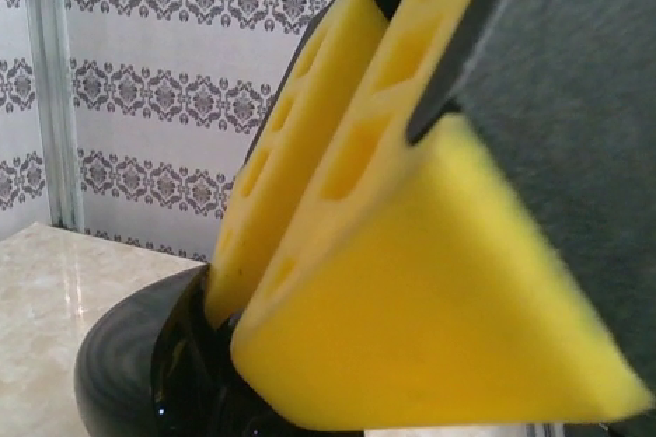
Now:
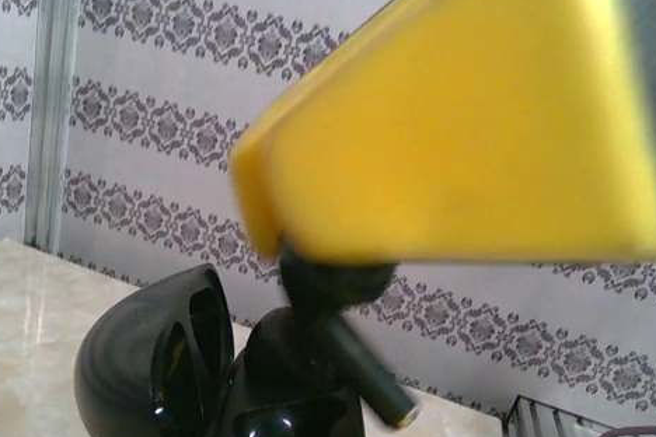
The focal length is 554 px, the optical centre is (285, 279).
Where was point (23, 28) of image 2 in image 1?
[14, 20]
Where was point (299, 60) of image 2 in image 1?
[279, 9]
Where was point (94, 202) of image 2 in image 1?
[109, 177]
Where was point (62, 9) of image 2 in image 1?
out of view
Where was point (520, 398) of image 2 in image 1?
hidden
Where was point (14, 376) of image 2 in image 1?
[54, 346]
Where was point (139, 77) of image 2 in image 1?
[130, 50]
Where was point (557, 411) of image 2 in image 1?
hidden
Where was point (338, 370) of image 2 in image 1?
moved
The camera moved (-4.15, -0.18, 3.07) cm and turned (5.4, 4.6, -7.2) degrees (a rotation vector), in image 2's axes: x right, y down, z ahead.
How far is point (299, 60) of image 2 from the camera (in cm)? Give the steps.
In image 1: (279, 9)
Lens distortion: small
Corrected for the turn = (279, 9) rotated by (-5.4, -4.6, 7.2) degrees = (265, 69)
Disparity in x = 265 - 299 = -34 px
Pixels from centre = 265 - 285 = -20 px
Depth = (focal length * move right - pixels from centre * move ahead) / disparity = (554 * (-4.15) - (-20) * 3.07) / (-34) = (-2299.1 - (-61.4)) / (-34) = -2237.7 / (-34) = 65.8 cm
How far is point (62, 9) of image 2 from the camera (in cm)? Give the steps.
In image 1: out of view, so can't triangulate
Estimated depth: about 72.3 cm
